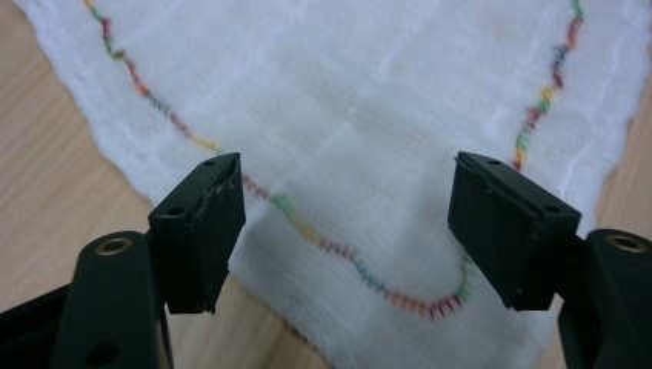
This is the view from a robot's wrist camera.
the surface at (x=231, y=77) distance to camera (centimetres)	13.9
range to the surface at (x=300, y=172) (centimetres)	12.3
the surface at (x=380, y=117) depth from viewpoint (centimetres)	13.1
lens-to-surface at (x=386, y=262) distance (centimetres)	11.1
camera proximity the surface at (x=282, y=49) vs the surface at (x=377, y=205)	surface at (x=377, y=205)
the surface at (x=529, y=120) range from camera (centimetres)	13.0
